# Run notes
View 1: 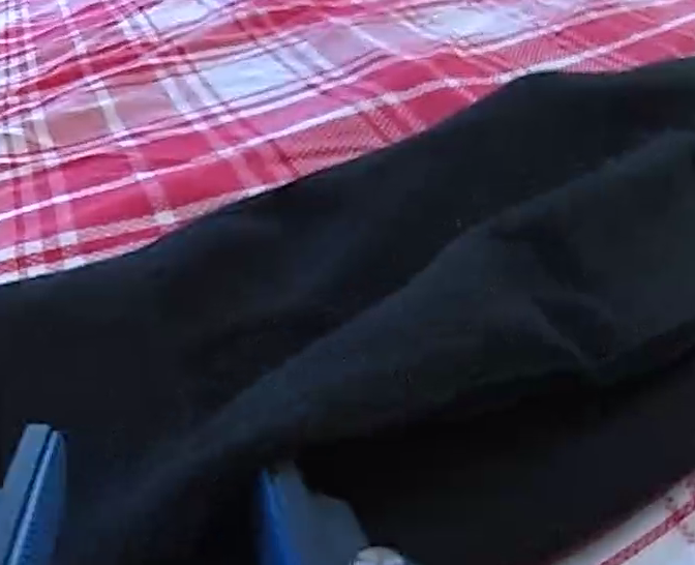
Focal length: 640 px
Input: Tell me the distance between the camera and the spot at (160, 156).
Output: ~27.4 cm.
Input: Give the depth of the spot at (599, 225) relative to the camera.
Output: ~18.2 cm.
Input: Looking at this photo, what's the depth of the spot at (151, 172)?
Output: ~26.4 cm.
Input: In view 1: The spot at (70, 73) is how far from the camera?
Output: ~36.5 cm.
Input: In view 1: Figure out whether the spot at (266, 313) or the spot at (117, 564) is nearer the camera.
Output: The spot at (117, 564).
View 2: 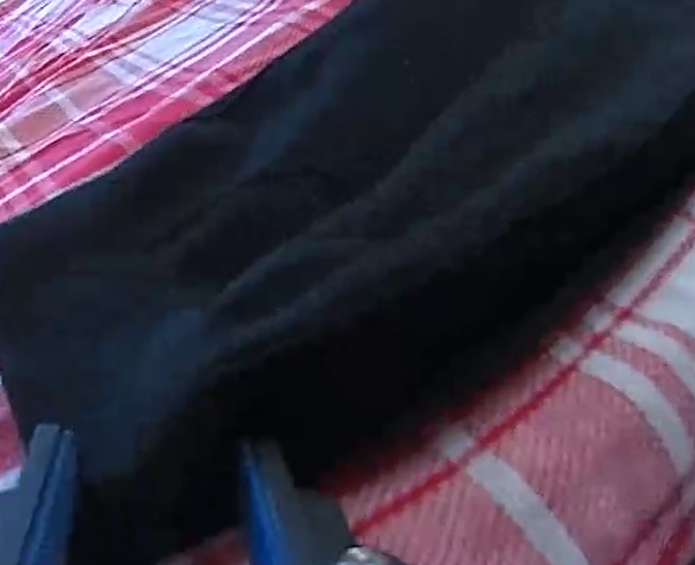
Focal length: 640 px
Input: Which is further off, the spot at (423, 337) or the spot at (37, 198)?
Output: The spot at (37, 198).
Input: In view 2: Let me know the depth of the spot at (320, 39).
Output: ~23.1 cm.
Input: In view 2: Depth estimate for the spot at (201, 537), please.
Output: ~11.9 cm.
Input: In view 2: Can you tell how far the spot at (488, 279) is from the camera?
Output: ~13.7 cm.
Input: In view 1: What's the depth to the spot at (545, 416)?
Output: ~14.9 cm.
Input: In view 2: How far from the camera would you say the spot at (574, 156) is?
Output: ~15.1 cm.
